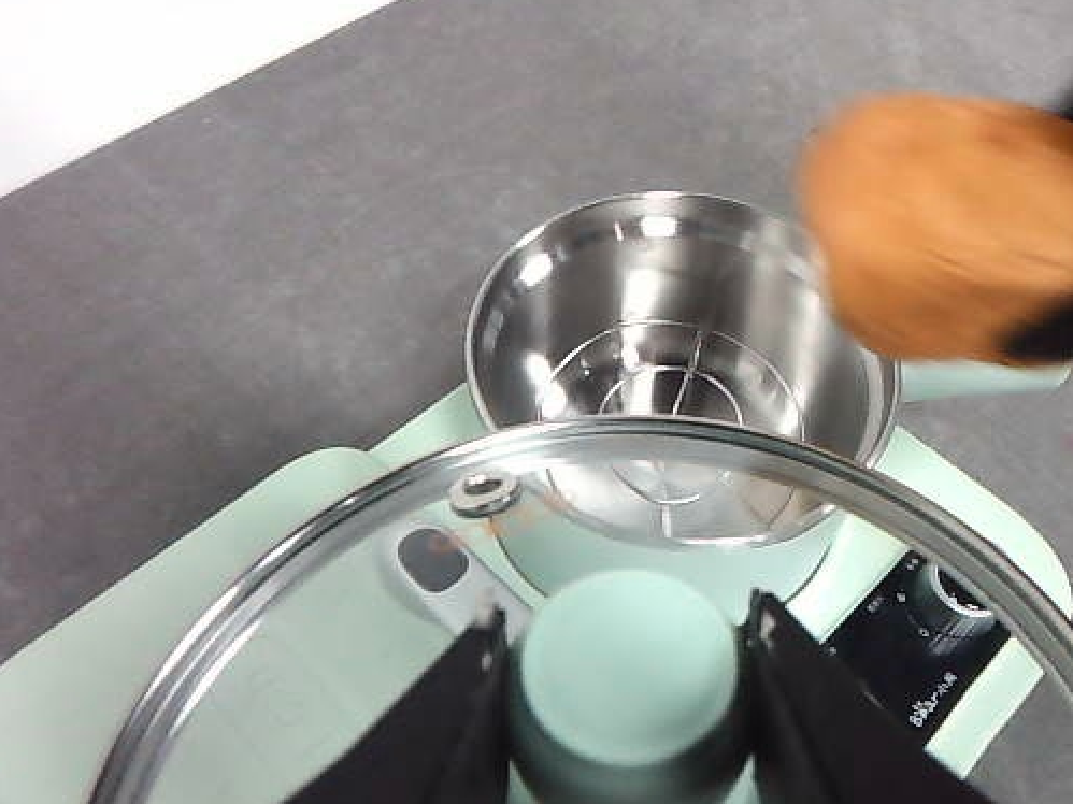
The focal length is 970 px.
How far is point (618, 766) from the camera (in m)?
0.102
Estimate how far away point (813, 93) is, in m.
0.654
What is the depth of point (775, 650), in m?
0.103
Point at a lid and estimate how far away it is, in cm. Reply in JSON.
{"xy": [960, 641], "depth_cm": 37.8}
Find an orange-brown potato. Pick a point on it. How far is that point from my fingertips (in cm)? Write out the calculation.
Where the fingertips would meet: pixel (636, 634), depth ≈ 12.3 cm
Orange-brown potato: pixel (964, 216), depth ≈ 16.9 cm
Forward = object depth - fingertip depth = 16.9 - 12.3 = 4.6 cm
Right of the fingertips ≈ 5.7 cm
Down from the fingertips ≈ -6.1 cm
Total distance = √(forward² + right² + down²) = √(4.6² + 5.7² + (-6.1)²) = 9.5 cm
